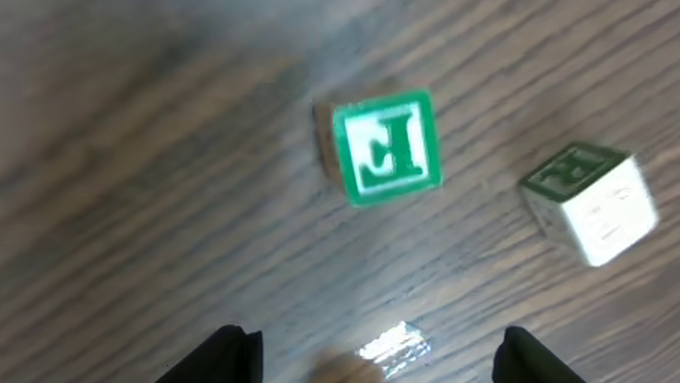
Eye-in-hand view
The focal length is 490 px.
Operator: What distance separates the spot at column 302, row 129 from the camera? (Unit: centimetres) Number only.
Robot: 16.6
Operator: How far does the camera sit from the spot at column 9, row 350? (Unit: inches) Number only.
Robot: 6.5
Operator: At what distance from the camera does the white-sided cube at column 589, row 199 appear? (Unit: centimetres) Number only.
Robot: 16.1
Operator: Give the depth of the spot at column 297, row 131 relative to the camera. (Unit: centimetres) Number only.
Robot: 16.6
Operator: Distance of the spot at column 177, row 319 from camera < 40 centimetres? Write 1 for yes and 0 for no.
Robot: 1
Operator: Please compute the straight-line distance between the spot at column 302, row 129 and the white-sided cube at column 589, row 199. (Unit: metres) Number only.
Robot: 0.100
